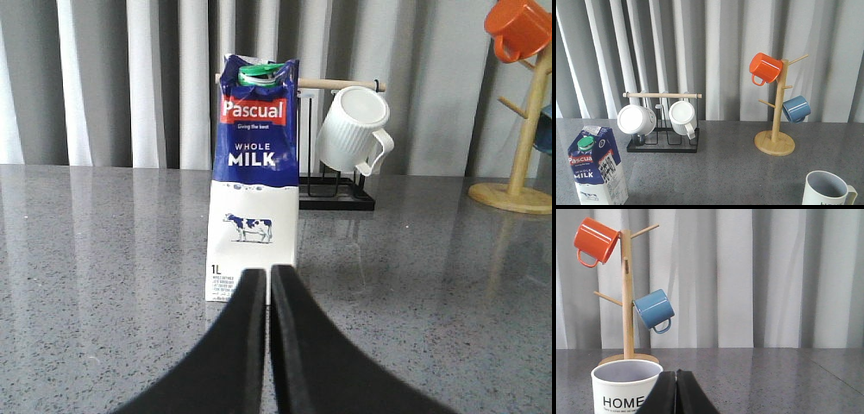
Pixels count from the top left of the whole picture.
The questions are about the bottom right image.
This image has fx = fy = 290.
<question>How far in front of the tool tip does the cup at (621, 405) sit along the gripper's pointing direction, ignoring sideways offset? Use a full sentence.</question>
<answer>Moving straight along its axis, the tool tip reaches the level of the cup at (621, 405) after 13.0 cm.</answer>
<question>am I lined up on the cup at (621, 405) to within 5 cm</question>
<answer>no</answer>
